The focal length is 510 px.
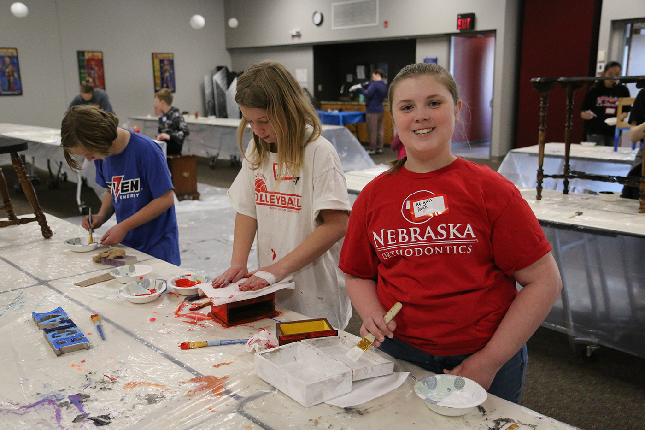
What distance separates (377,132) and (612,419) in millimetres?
7346

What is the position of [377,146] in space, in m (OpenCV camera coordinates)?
(0.97, -1.21, 9.07)

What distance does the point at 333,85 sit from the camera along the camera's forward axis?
10.8m

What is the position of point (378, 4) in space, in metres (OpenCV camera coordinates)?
(0.97, -3.61, 8.78)

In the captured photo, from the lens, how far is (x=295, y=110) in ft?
4.86

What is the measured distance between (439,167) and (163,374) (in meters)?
0.76

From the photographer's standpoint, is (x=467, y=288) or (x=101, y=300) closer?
(x=467, y=288)

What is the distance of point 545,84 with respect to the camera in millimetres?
2590

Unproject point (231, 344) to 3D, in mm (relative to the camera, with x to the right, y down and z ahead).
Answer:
(-228, 323, 1273)

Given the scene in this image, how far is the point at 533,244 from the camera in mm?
1025

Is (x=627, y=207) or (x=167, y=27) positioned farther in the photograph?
(x=167, y=27)

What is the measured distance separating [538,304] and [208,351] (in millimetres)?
761

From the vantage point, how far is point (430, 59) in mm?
8391

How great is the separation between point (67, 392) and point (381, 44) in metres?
9.81

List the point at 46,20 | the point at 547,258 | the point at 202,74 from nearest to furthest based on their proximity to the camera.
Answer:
the point at 547,258 < the point at 46,20 < the point at 202,74

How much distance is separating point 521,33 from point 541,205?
5909mm

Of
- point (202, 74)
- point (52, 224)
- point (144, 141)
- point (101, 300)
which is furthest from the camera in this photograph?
point (202, 74)

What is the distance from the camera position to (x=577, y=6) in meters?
6.88

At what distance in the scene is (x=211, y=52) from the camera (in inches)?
455

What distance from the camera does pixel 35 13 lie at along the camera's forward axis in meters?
9.02

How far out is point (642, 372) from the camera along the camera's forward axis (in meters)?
2.34

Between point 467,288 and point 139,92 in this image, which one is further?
point 139,92

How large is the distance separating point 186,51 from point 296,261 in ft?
35.1
